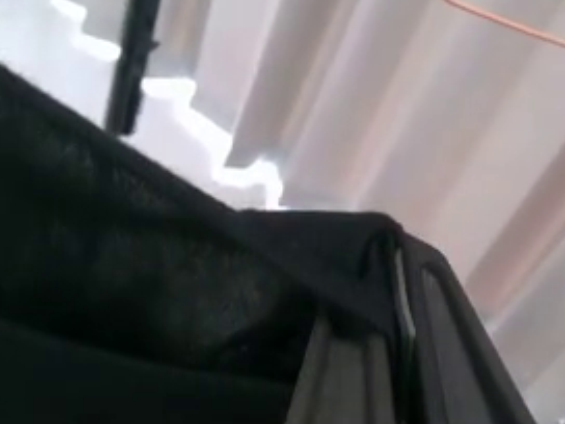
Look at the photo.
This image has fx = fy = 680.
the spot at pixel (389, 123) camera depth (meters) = 1.141
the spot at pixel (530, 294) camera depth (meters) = 1.050
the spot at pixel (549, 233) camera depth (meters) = 1.010
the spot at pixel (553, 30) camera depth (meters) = 0.934
